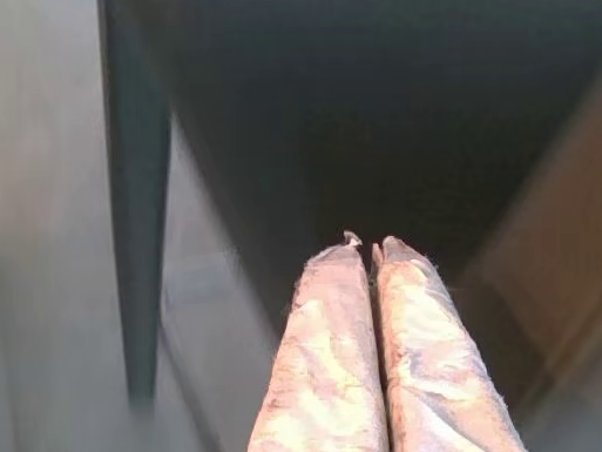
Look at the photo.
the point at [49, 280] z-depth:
96cm.
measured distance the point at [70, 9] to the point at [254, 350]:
72cm.
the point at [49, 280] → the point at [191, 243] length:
19cm.
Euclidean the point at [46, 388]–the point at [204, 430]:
19cm.
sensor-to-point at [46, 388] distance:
87cm.
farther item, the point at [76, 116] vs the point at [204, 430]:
The point at [76, 116].
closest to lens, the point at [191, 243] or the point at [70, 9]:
The point at [191, 243].
